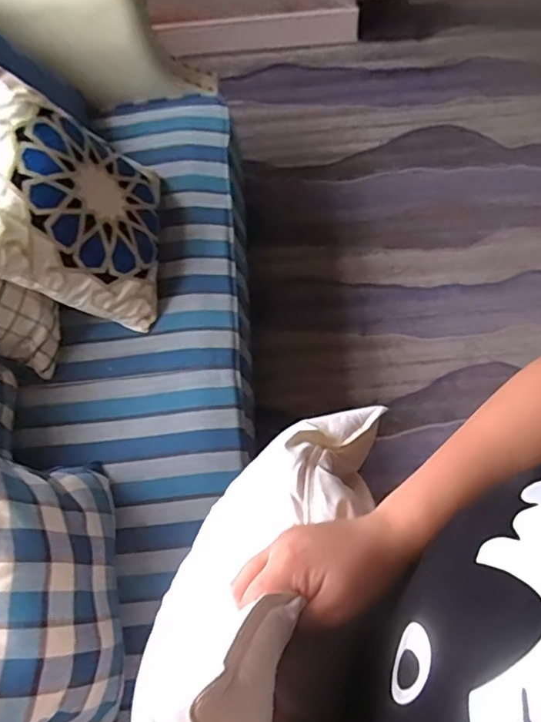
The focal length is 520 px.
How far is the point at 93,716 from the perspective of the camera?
797 millimetres

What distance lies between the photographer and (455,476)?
349 mm

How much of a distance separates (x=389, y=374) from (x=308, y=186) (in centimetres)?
76.6

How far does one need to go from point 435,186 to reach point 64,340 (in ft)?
4.52

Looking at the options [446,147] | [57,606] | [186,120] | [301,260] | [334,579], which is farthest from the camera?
[446,147]

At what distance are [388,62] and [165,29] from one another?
0.82 m

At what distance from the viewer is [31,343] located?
3.869ft

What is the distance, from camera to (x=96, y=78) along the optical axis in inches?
58.65

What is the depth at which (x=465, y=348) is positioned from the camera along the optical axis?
163.8cm

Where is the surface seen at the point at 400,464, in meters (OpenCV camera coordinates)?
(0.368, 0.294, 1.413)

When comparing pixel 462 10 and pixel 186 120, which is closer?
pixel 186 120

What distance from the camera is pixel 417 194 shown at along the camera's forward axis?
1.94m

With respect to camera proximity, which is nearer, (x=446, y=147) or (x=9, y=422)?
(x=9, y=422)

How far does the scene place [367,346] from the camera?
164.3 centimetres

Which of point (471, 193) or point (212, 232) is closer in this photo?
point (212, 232)

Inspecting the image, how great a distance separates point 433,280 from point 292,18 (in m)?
1.08

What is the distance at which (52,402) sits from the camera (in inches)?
47.51

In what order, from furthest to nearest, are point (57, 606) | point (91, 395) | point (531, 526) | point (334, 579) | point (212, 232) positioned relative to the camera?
1. point (212, 232)
2. point (91, 395)
3. point (57, 606)
4. point (334, 579)
5. point (531, 526)

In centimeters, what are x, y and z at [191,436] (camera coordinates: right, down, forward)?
(-16.2, 16.6, 111.1)

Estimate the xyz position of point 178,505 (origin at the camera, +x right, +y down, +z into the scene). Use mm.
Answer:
(-182, 298, 1049)

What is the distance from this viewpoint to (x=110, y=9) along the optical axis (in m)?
1.39

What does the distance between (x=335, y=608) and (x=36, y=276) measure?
37.17 inches

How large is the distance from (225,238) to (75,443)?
1.932ft
